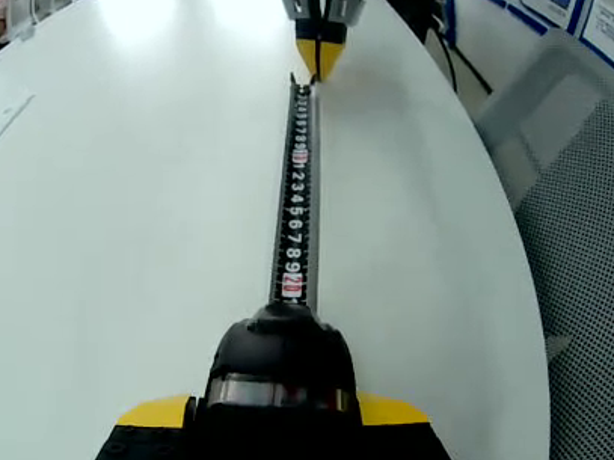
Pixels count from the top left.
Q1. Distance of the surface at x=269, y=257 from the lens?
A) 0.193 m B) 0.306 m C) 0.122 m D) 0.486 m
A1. A

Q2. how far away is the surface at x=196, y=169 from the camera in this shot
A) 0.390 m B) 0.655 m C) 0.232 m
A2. C

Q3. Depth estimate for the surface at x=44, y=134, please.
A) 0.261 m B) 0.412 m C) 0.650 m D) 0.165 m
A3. A

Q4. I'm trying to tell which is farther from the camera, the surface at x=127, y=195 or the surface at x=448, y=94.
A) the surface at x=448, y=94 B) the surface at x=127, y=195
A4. A

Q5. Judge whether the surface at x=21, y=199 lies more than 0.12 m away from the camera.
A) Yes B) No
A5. A

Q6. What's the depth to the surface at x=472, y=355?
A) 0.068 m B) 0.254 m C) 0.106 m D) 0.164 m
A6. D

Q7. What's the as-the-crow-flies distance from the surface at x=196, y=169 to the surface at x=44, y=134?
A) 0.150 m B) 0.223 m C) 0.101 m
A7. B

